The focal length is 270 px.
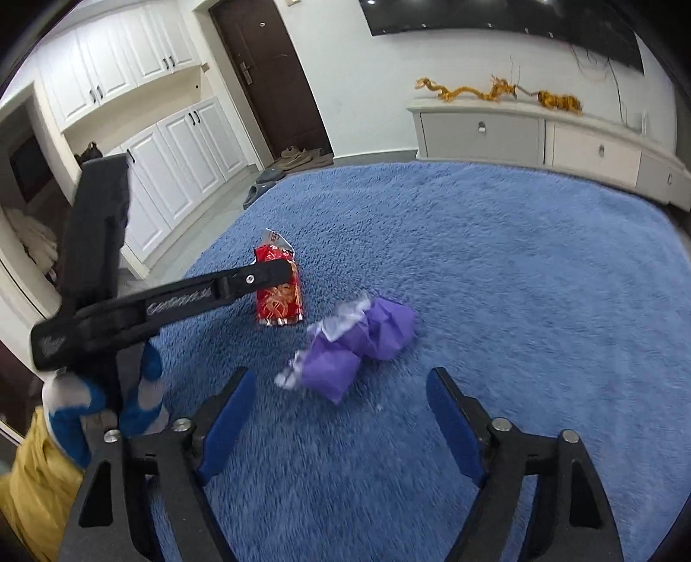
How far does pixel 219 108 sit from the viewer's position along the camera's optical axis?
176.4 cm

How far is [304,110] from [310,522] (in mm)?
2487

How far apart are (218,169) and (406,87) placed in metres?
1.722

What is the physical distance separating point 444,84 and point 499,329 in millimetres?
1420

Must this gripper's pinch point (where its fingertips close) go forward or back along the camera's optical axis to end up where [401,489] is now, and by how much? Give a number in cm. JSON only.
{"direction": "back", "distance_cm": 3.5}

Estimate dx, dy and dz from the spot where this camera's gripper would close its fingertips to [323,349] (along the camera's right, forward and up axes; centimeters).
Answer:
(-1.0, -0.5, 1.4)

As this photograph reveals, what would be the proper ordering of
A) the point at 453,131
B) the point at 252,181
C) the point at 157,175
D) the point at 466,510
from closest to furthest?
the point at 466,510, the point at 453,131, the point at 157,175, the point at 252,181

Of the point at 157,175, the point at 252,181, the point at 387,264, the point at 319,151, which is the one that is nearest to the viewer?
the point at 387,264

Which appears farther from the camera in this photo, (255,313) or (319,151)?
(319,151)

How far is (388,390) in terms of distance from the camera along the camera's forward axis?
0.130 meters

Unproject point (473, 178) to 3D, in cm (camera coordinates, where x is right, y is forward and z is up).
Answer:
(13.9, 23.3, 12.9)

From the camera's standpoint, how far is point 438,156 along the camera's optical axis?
1.062 m

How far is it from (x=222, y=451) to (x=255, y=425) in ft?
0.240

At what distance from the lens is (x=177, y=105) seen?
1.498 meters

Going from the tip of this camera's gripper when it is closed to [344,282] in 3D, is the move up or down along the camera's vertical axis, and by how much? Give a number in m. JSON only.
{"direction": "up", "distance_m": 0.050}

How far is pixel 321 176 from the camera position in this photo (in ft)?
1.154

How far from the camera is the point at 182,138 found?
61.44 inches

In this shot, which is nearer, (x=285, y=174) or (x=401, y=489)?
(x=401, y=489)

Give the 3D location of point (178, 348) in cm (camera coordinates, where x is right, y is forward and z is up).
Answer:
(-14.7, 20.6, -4.3)

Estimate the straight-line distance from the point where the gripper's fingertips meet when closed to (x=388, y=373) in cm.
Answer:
2.5

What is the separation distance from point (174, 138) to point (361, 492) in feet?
7.761

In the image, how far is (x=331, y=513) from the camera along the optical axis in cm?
9.4

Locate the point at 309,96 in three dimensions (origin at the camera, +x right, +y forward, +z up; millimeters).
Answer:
(-268, 1714, 1712)

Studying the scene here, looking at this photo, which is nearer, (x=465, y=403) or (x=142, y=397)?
(x=465, y=403)

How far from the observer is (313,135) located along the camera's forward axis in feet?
6.616

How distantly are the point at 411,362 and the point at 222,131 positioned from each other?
2.616 meters

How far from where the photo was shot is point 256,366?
0.167 m
